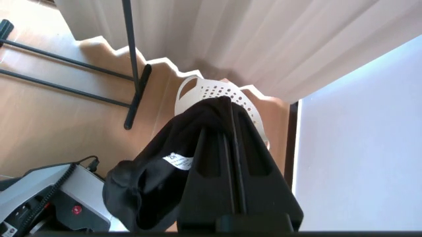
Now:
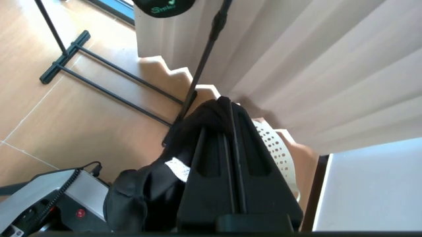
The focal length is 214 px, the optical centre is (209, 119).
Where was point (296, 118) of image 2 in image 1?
[256, 69]
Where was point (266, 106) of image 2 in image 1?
[224, 65]
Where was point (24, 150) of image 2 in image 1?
out of view
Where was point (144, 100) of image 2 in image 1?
[96, 86]
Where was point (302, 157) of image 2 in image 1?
[273, 110]
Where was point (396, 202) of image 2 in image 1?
[361, 129]
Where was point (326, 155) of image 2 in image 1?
[296, 102]
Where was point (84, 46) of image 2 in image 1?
[8, 38]
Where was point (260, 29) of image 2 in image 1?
out of view
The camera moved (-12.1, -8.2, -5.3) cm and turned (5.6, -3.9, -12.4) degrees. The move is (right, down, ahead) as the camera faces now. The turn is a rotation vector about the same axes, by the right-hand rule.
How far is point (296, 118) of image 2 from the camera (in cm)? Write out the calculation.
Match in image 1: (256, 69)
Lens distortion: small
With the camera's turn undone = (256, 69) rotated by (-5.6, 3.9, 12.4) degrees = (278, 103)
Shift in x = 278 − 296 = -18 px
Pixels from centre = 278 − 209 = 69 px
Depth = (focal length × move right − pixels from centre × move ahead) / shift = (214 × (-12.1) − 69 × (-5.3)) / (-18) = (-2589.4 − (-365.7)) / (-18) = -2223.7 / (-18) = 123.5 cm
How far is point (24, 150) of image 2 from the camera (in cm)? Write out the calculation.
Match in image 1: out of view, so can't triangulate
Depth by eye ≈ 104.7 cm
